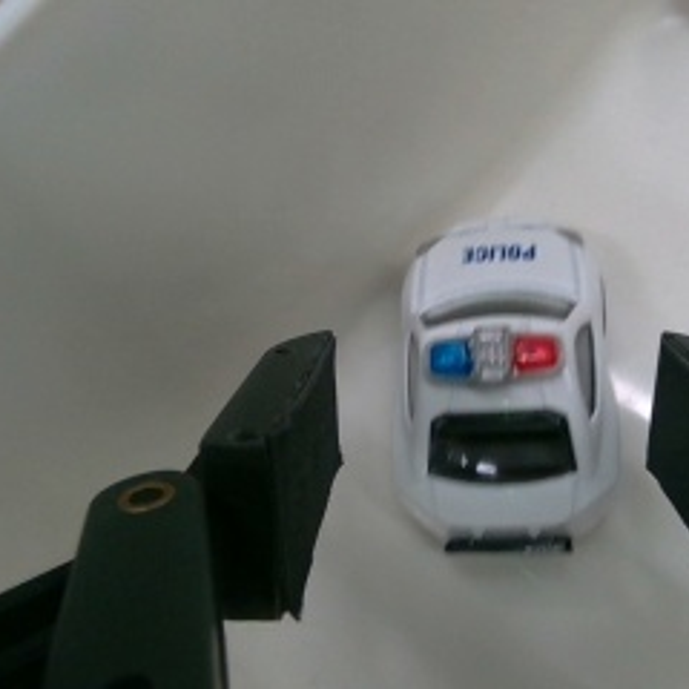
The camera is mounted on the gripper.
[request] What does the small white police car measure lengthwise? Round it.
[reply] 7cm
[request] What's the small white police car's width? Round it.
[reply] 4cm
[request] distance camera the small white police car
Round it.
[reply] 12cm
